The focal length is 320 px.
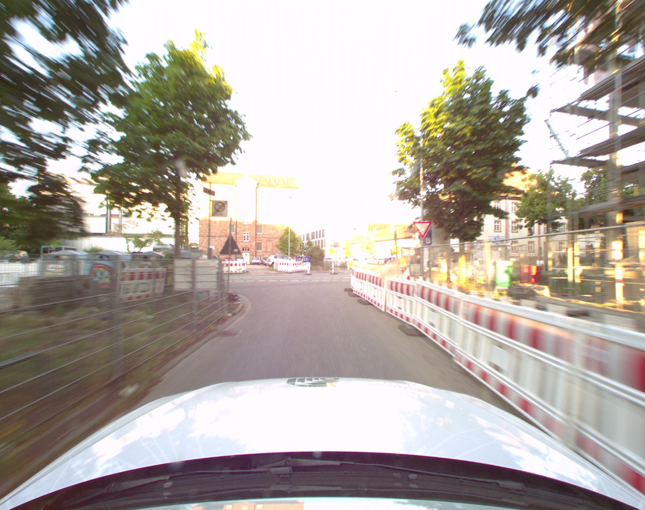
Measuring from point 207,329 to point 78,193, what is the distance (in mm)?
3631

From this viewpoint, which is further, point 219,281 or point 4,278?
point 219,281

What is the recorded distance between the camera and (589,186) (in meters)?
13.6

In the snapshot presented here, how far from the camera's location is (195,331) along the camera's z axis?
6294 millimetres

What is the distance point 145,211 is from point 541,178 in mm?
44093

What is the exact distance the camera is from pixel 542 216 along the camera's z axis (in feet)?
127

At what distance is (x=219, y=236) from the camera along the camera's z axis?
69.0 meters

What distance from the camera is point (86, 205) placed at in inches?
189

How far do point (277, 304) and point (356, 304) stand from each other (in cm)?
275

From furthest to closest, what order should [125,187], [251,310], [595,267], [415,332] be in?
[595,267], [251,310], [125,187], [415,332]

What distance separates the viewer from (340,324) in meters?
7.84

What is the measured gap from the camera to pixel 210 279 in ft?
29.2

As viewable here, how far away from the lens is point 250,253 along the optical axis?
70452mm

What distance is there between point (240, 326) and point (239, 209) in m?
65.1

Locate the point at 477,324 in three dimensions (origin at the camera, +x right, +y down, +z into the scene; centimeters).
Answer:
(199, 89, 427)

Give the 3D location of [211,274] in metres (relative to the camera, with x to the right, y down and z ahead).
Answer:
(-3.06, 0.55, 8.75)

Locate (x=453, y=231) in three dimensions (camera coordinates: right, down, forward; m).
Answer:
(5.50, -0.98, 13.92)

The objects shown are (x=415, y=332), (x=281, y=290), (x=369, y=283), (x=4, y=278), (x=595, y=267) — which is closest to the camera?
(x=4, y=278)

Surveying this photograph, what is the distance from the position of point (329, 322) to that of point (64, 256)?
1413 inches

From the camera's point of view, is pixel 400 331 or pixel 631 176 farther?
pixel 631 176

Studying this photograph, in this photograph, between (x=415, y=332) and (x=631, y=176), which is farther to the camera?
(x=631, y=176)

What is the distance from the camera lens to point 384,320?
8.53 m

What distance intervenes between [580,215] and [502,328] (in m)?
11.3
